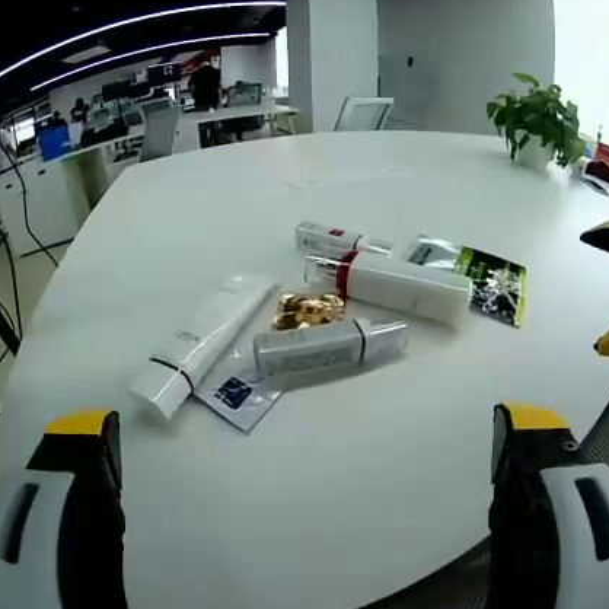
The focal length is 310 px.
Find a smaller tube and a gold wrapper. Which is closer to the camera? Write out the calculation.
Smaller tube: pixel (329, 238), depth ≈ 35.9 cm
Gold wrapper: pixel (308, 311), depth ≈ 29.2 cm
Depths: 29.2 < 35.9
Closer: gold wrapper
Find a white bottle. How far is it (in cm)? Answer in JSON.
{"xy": [388, 287], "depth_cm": 28.0}
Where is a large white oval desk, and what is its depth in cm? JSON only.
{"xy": [315, 504], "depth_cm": 14.7}
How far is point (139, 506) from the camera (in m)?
0.134
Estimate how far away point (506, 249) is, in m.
0.380
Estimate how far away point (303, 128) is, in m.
2.834
